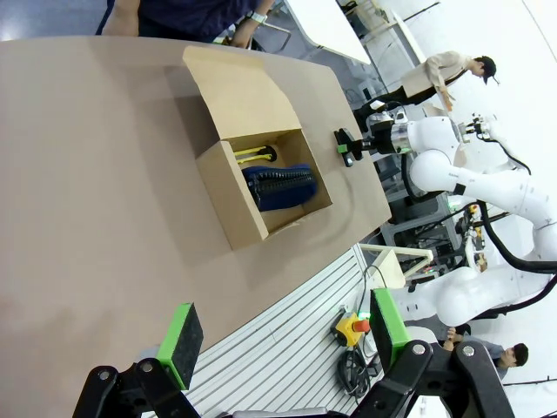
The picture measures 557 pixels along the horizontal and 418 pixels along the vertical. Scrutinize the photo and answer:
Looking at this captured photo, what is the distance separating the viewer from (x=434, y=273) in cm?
246.8

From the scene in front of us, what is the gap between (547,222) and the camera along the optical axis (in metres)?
0.52

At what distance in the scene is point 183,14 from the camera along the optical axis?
62.7 centimetres

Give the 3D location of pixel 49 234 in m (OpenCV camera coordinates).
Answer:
(-0.313, 0.029, 0.349)

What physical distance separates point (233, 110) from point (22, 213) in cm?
39.2

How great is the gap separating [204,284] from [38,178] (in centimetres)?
31.4

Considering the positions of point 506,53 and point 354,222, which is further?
point 506,53

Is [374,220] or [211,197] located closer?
[211,197]

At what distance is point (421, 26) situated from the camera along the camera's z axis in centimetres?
311.6

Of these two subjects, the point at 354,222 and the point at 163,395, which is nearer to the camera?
the point at 163,395

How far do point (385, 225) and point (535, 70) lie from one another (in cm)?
257.3

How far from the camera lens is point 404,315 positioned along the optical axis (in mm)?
901

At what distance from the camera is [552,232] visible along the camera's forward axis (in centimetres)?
50.9

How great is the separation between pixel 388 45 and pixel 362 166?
3.28 m

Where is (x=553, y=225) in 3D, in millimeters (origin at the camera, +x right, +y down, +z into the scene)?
(608, 27, 510)

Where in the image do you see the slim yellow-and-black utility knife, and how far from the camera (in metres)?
[256, 153], 0.675 metres

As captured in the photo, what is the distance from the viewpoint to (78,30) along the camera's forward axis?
1201 mm

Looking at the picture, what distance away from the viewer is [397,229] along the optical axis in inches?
101.87
